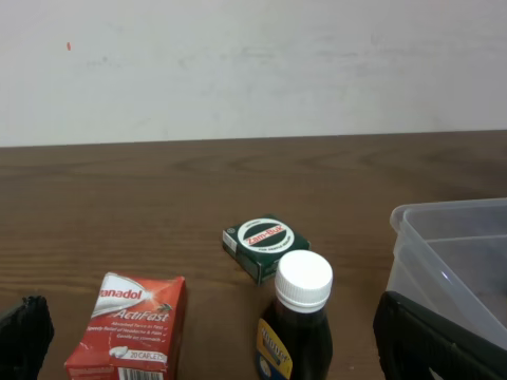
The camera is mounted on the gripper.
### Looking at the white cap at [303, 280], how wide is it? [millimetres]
28 millimetres

